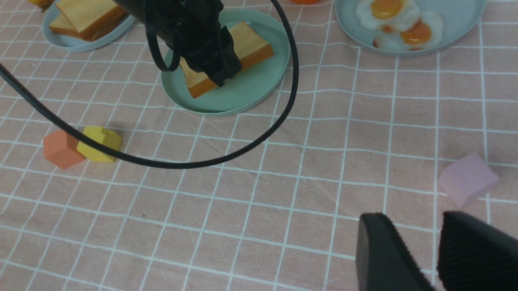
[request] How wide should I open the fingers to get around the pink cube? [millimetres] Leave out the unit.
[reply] 44
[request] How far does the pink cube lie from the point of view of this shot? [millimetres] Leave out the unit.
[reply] 342
